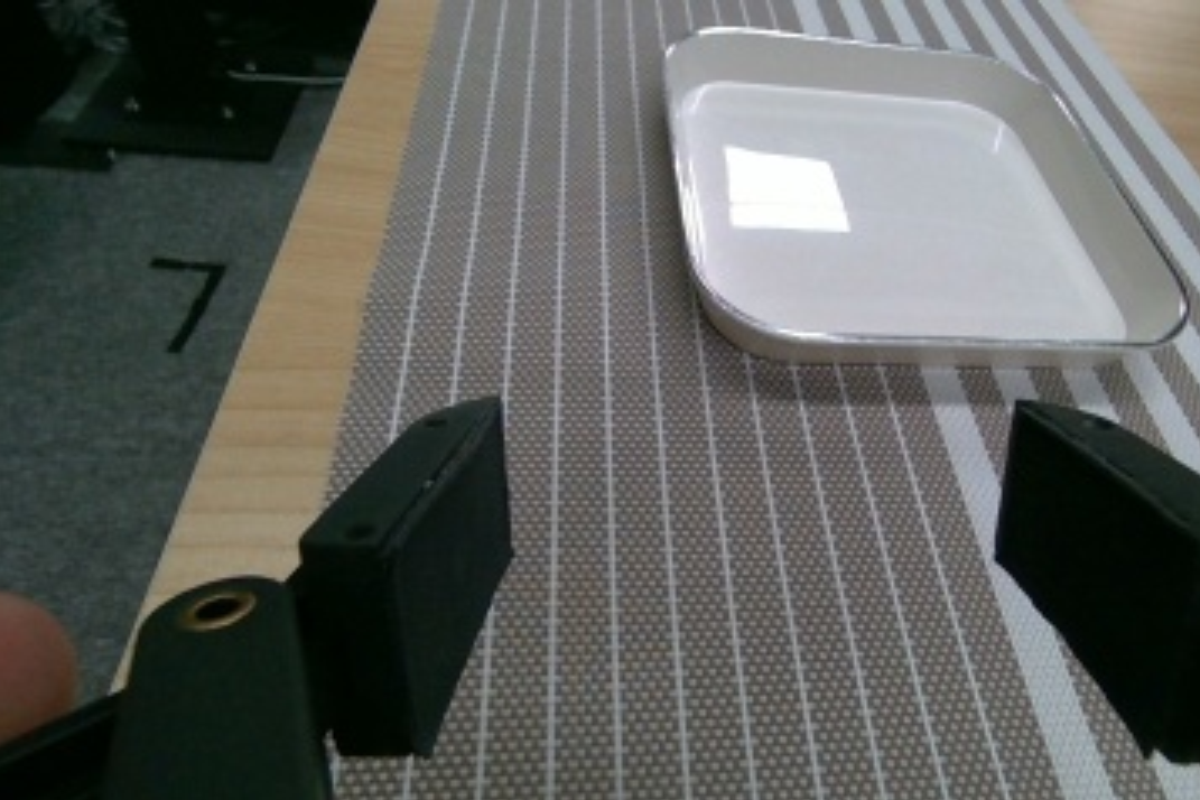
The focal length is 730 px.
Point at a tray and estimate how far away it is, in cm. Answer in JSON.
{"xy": [915, 230], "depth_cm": 24.4}
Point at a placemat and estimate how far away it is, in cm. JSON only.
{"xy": [764, 640], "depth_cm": 15.6}
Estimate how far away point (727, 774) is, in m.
0.140
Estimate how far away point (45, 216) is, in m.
1.013
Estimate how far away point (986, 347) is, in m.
0.198
